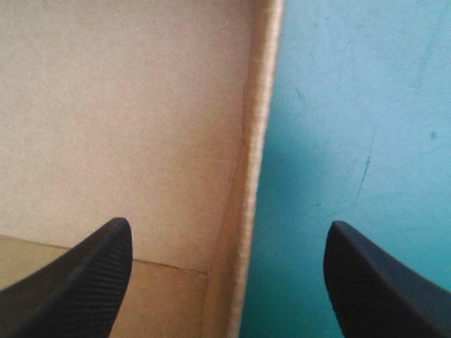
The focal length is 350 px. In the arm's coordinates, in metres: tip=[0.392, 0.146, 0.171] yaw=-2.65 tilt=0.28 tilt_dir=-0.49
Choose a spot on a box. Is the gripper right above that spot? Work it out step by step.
Box: pixel (135, 100)
Spot straight below the gripper: (249, 189)
Gap right in the picture ≈ -0.068 m
Gap up in the picture ≈ 0.050 m
Picture right, in the arm's axes = (cos(yaw), sin(yaw)) = (cos(-2.65), sin(-2.65)) = (-0.882, -0.472)
Picture up, in the arm's axes = (-sin(yaw), cos(yaw)) = (0.472, -0.882)
Move = gap right · picture right + gap up · picture up = -0.068 · (-0.882, -0.472) + 0.050 · (0.472, -0.882) = (0.084, -0.012) m
Target = tip + move = (0.392, 0.146) + (0.084, -0.012) = (0.476, 0.134) m
Length of the move = √(0.084² + (-0.012)²) = 0.085 m
Lined up (within 0.02 m)? 0.085 ≥ 0.02, so no
